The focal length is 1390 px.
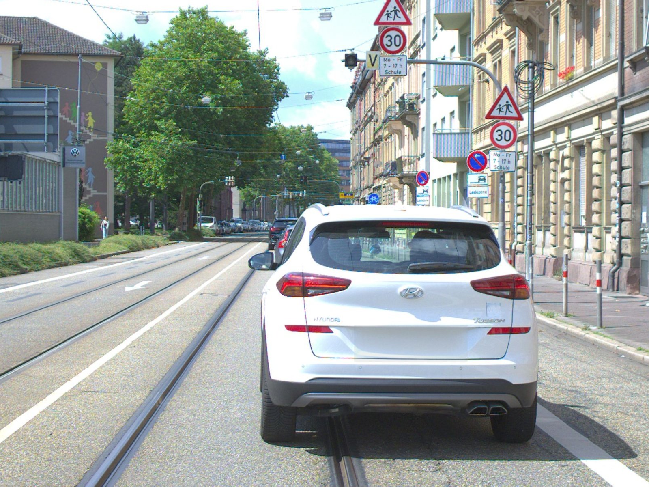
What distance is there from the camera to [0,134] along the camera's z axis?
57874 mm

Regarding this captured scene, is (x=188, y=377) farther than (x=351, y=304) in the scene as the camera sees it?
Yes

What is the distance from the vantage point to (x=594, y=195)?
34666 millimetres

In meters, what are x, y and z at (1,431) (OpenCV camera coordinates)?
(-2.30, 1.33, 9.92)

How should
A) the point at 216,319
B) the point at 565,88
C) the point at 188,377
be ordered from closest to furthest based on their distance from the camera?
the point at 188,377 → the point at 216,319 → the point at 565,88

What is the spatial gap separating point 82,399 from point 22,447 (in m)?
2.50

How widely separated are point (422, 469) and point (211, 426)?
238cm

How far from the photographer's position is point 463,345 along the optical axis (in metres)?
8.44

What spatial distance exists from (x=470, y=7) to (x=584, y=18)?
19.9m

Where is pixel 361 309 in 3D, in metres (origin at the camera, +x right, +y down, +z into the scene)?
(0.22, 0.39, 8.37)

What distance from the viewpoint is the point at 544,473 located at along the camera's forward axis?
8.69 metres

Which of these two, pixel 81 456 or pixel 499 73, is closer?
pixel 81 456

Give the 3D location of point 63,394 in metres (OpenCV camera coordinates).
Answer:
(-2.26, 1.30, 12.04)

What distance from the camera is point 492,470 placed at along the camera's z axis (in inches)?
341

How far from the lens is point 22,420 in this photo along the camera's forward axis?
34.4ft

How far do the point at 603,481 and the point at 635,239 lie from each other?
2144 centimetres

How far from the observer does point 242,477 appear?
8411 mm

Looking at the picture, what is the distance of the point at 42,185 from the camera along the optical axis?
70241 mm

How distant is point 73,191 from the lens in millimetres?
79659

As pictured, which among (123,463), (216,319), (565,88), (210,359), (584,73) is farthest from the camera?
(565,88)

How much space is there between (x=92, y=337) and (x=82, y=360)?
2.90 m

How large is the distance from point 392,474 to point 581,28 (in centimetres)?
2829

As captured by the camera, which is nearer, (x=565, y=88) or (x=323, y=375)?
(x=323, y=375)
